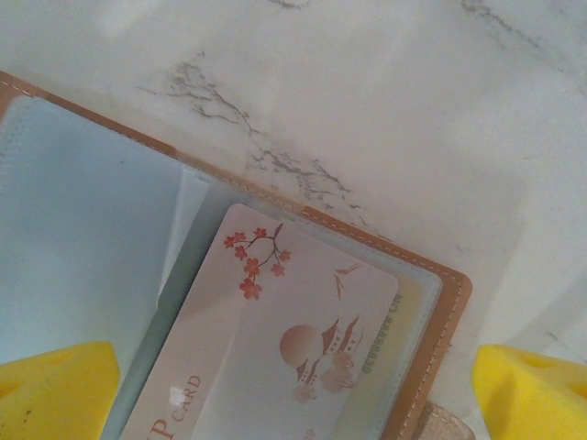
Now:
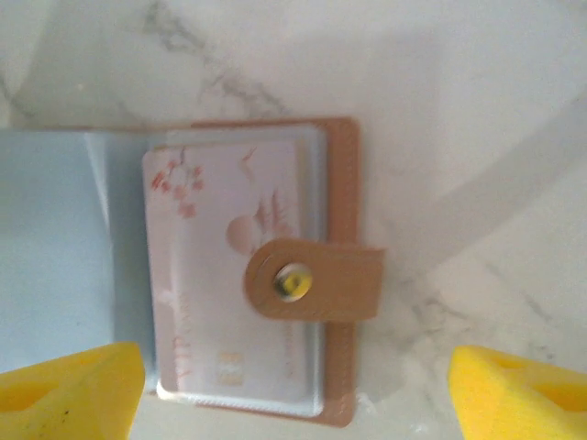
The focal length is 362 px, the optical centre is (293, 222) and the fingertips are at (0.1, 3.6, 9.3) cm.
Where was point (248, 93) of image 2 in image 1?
[304, 170]
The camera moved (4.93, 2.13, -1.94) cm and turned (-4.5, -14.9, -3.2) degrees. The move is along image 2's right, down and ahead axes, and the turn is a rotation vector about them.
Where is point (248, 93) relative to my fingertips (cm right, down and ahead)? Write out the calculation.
In image 1: (304, 170)
Lens distortion: small
With the camera's turn undone = (304, 170) rotated by (4.5, 14.9, 3.2) degrees = (406, 141)
Disparity in x = 406 − 248 = 158 px
Pixels from centre = 406 − 293 = 113 px
Depth = (focal length × move right − pixels from centre × move ahead) / disparity = (362 × 4.93 − 113 × (-1.94)) / 158 = (1784.66 − (-219.22)) / 158 = 2003.88 / 158 = 12.7 cm
Right of the camera = (x − centre x) × depth / focal length = (248 − 293) × 12.7 / 362 = -1.6 cm
Down from the camera = (y − centre y) × depth / focal length = (93 − 222) × 12.7 / 362 = -4.5 cm
Offset = (right, down, depth) − fingertips = (-1.6, -4.5, 12.7) − (0.1, 3.6, 9.3) = (-1.7, -8.1, 3.4) cm
Is that point where the fingertips would close? no
